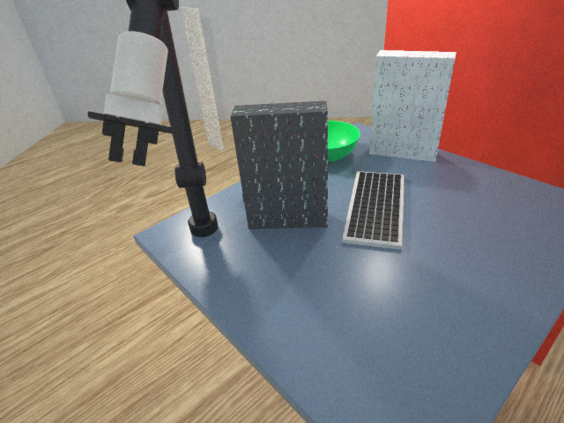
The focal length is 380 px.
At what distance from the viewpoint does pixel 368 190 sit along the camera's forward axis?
99.7 centimetres

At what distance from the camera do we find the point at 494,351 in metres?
0.63

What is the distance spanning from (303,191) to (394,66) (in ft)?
1.48

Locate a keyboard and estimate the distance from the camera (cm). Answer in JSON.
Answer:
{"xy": [375, 211], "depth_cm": 92.9}

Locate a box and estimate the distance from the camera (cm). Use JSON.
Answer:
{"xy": [410, 103], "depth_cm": 105.0}

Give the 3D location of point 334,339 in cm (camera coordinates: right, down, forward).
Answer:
(9.2, 22.4, 66.5)

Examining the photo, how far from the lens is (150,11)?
47.5 cm

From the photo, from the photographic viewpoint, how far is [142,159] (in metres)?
0.49

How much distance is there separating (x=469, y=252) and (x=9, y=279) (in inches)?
89.33

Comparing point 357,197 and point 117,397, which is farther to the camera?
point 117,397

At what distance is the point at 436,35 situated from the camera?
1.19 m

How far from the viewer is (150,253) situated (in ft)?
2.91

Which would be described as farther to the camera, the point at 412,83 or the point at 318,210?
the point at 412,83

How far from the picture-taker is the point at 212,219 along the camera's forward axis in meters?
0.91

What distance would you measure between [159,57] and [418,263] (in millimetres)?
622

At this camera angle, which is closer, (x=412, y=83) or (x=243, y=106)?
(x=243, y=106)

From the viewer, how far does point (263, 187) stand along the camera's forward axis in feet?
2.80

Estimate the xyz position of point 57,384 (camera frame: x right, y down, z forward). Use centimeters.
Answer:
(-90.8, 70.1, 153.9)

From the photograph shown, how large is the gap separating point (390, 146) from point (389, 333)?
64.5 cm
